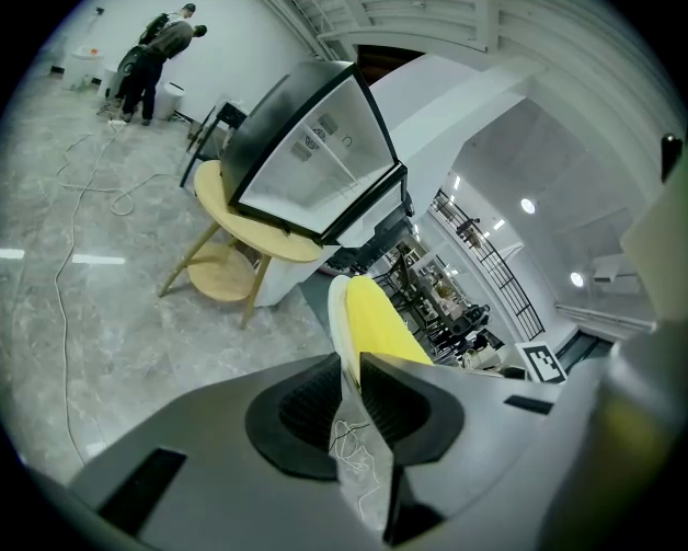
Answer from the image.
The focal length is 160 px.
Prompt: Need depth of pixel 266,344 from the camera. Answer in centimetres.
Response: approximately 98.1 centimetres

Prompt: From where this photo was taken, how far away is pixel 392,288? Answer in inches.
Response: approximately 88.9 inches

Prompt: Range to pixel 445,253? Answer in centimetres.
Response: approximately 530.1 centimetres

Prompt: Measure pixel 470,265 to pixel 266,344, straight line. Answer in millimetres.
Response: approximately 6405 millimetres

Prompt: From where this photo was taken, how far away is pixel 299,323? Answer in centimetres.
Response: approximately 114.6 centimetres

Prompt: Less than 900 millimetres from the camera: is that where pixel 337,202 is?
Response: yes

